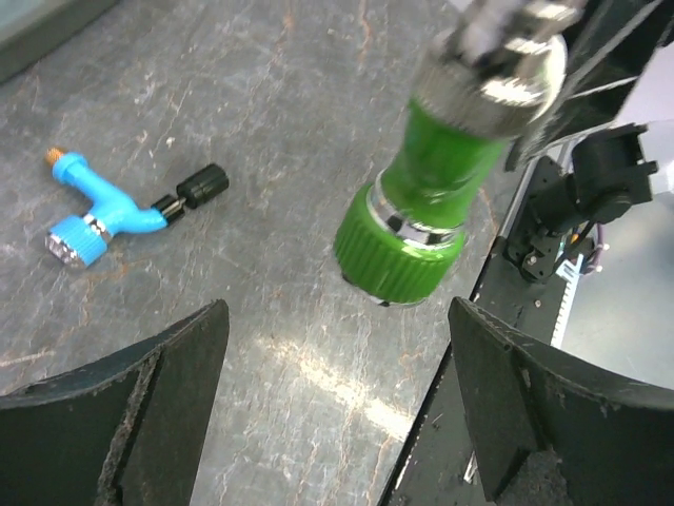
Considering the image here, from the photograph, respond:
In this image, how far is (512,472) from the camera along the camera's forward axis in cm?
9.3

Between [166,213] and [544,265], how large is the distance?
0.440 meters

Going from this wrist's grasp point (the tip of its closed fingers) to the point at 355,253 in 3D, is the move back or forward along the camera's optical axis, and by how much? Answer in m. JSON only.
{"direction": "back", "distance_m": 0.025}

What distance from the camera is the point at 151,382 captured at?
0.289 feet

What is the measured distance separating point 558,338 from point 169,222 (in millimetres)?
454

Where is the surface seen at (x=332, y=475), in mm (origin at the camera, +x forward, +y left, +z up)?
(353, 9, -191)

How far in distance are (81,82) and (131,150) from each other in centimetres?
8.1

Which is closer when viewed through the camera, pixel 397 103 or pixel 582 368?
pixel 582 368

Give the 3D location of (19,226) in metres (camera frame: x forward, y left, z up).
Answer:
(0.325, 0.258, 0.022)

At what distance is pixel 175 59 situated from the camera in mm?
428

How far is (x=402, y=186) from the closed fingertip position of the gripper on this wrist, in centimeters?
6.0

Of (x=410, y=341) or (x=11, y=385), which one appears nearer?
(x=11, y=385)

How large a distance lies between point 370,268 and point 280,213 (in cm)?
30.4

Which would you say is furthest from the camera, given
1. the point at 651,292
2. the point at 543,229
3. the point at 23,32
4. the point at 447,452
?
the point at 651,292

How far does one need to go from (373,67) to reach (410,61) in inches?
2.59

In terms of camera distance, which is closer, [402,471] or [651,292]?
[402,471]

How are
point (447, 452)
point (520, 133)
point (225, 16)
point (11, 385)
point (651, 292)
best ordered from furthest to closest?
point (651, 292) > point (225, 16) > point (447, 452) > point (11, 385) > point (520, 133)

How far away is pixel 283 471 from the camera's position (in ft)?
1.113

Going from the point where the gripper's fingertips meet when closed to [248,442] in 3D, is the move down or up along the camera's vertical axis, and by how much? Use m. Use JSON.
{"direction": "down", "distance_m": 0.136}

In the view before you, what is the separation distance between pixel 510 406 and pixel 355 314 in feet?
1.045

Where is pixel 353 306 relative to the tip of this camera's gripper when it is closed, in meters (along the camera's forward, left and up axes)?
(0.263, -0.012, -0.033)

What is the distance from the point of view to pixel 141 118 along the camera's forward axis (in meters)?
0.393

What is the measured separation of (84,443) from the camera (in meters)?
0.066

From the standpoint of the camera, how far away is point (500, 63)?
0.070 m

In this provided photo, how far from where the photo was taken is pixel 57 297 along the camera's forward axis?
12.57 inches

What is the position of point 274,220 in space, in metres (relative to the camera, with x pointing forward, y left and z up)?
(0.410, 0.068, 0.033)

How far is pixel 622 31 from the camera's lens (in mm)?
164
